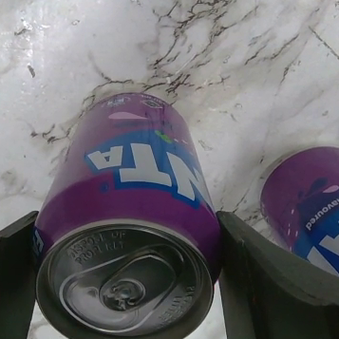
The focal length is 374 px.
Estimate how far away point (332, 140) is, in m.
0.219
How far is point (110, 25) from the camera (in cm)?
18.6
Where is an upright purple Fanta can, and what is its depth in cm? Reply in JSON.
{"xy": [126, 226], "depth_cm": 10.2}
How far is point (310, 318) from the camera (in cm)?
6.0
